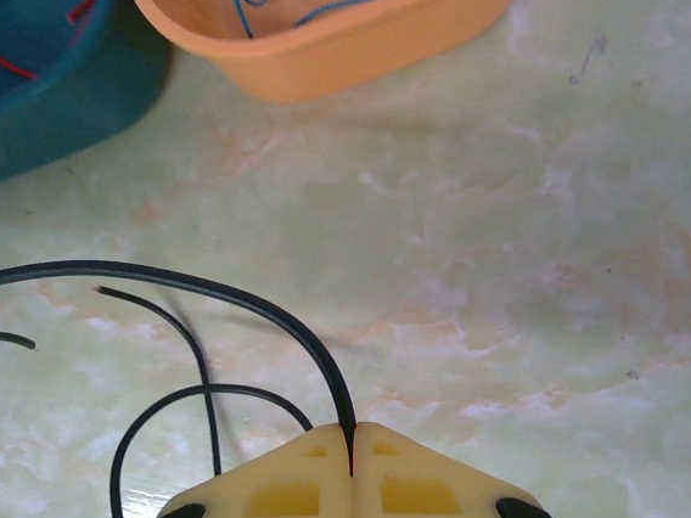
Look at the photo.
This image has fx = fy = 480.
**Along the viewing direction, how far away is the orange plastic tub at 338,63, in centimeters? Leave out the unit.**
18.3

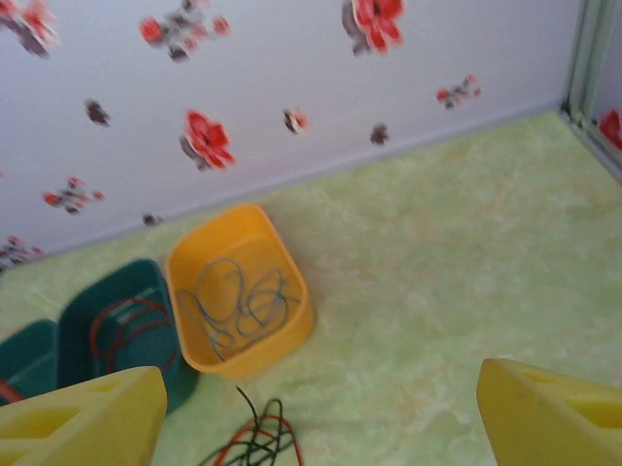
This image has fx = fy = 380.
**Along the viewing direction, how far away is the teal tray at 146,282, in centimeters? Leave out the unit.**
59.2

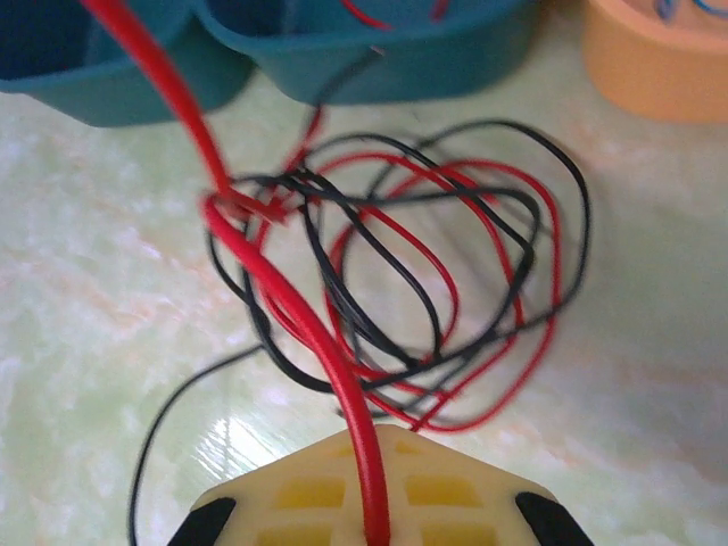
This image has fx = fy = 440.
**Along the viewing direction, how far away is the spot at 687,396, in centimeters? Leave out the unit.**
17.0

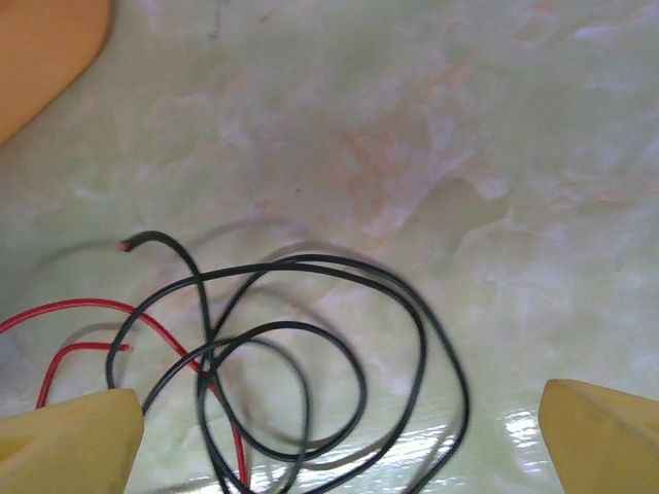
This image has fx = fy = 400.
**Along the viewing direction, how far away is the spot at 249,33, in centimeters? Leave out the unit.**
18.5

